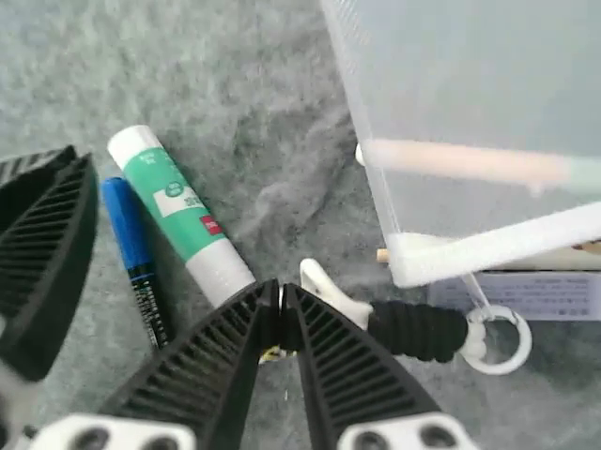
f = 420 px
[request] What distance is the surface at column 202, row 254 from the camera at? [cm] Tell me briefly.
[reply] The depth of the surface at column 202, row 254 is 16.8 cm.
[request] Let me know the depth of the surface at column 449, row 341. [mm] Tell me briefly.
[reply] The surface at column 449, row 341 is at a depth of 146 mm.
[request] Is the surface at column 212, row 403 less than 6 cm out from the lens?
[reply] No
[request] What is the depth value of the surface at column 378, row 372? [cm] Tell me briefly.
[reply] The distance from the camera to the surface at column 378, row 372 is 9.4 cm.
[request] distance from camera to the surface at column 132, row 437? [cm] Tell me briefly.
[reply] The depth of the surface at column 132, row 437 is 7.2 cm.
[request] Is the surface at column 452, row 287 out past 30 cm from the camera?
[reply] No
